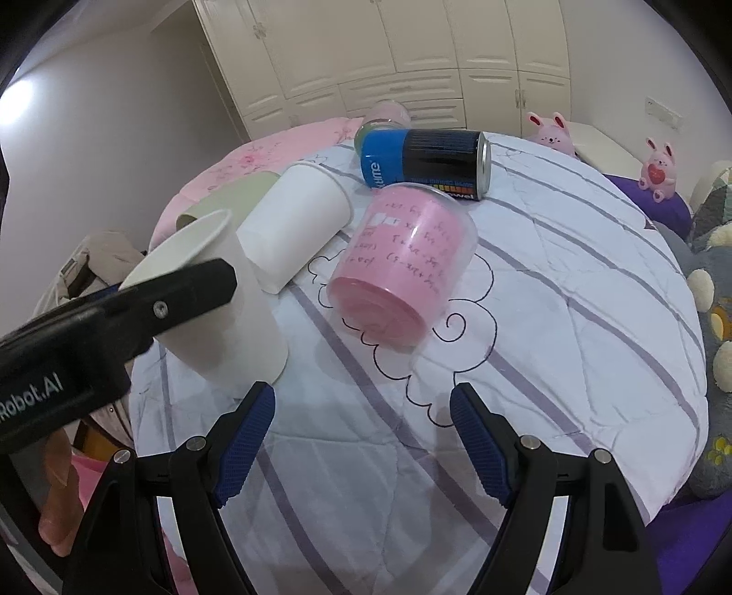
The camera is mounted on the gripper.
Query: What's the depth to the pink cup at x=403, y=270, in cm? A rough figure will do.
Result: 12 cm
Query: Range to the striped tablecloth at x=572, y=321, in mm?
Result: 128 mm
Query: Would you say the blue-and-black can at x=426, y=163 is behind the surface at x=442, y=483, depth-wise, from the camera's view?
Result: yes
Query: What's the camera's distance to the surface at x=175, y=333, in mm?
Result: 96 mm
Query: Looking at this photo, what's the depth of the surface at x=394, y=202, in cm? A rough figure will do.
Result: 13 cm
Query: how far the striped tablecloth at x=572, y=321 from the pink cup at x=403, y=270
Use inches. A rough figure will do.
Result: 4 in
